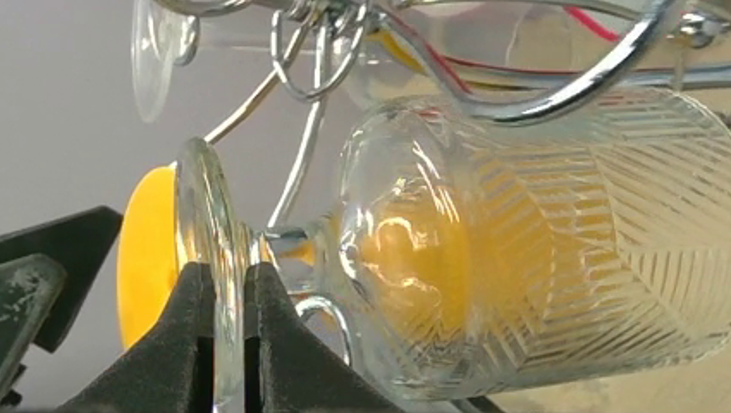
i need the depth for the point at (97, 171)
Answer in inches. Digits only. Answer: 24.3
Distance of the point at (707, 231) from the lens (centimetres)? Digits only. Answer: 15.3
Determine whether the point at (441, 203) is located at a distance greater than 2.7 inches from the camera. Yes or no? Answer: yes
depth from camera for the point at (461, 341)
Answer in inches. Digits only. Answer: 5.4
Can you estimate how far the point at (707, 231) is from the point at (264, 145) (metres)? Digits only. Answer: 0.547
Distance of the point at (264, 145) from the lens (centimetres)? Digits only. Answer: 67.4
